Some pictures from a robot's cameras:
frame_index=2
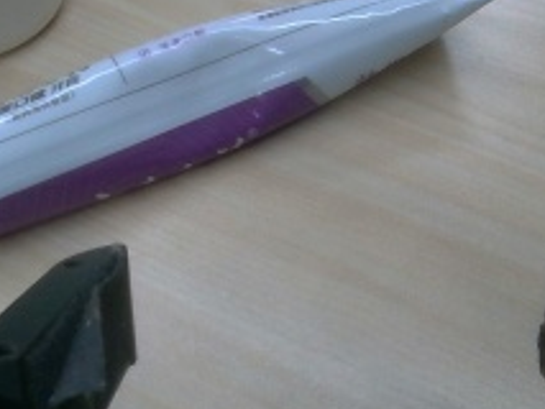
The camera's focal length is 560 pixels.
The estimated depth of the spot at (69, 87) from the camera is 15.1 cm.
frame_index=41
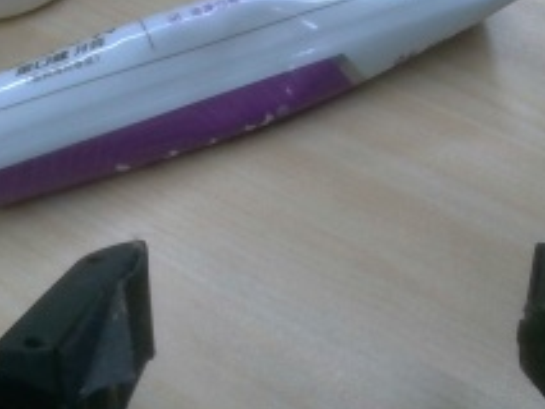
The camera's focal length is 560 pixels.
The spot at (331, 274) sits 14.0 cm from the camera.
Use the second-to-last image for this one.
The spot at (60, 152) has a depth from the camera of 14.8 cm.
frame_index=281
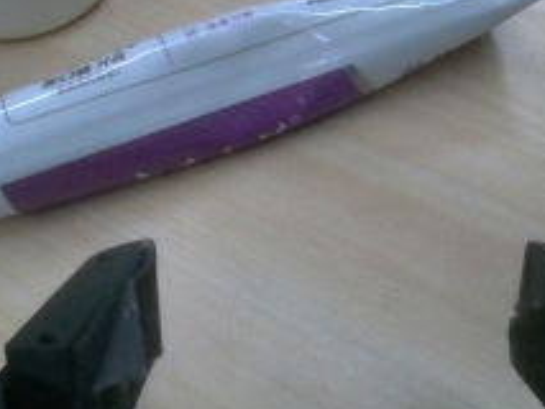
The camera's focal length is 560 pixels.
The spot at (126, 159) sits 15.2 cm from the camera.
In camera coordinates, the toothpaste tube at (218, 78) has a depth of 15.5 cm.
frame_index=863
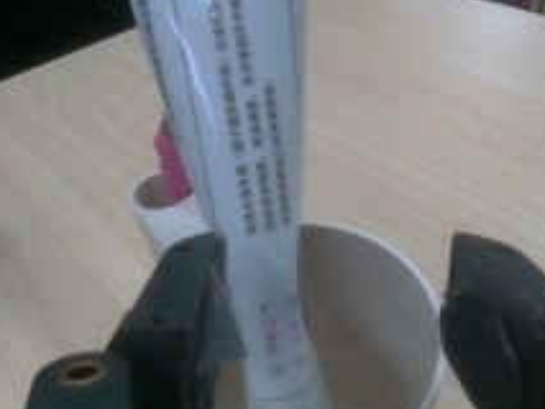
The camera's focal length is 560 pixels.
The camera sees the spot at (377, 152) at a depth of 34.3 cm.
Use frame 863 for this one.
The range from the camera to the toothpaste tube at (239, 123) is 11.7 cm.
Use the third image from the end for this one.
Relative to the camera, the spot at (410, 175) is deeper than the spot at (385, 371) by 3.1 cm.
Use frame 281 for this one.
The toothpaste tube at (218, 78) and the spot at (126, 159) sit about 3.4 cm from each other.
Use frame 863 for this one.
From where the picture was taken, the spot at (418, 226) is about 29.0 cm away.
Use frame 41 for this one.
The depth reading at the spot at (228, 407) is 12.2 cm.
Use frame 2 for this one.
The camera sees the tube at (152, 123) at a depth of 15.5 cm.
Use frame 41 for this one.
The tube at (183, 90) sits 14.8 cm from the camera.
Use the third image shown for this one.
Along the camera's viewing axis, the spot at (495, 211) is 15.3 cm out.
